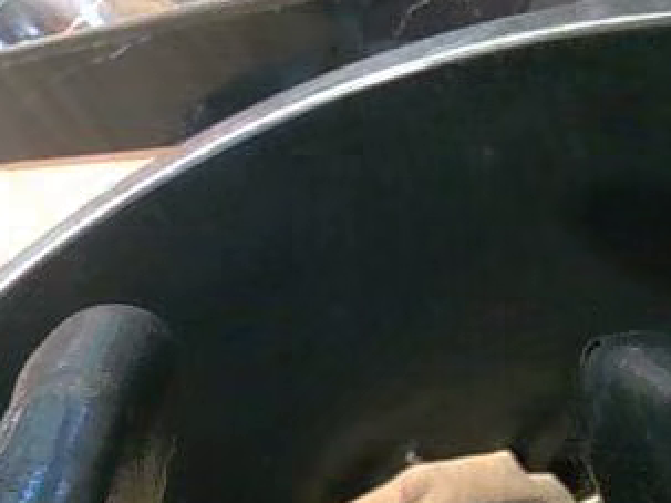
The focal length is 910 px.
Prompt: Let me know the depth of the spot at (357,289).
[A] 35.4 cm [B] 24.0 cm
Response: [B]

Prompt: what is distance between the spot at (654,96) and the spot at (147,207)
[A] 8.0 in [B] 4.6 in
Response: [B]

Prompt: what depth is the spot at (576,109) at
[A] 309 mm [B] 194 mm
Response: [B]

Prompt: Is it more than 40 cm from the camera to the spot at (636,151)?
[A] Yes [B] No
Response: [B]

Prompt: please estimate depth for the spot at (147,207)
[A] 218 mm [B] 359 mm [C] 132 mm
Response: [A]

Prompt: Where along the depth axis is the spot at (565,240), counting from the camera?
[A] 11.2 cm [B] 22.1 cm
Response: [B]

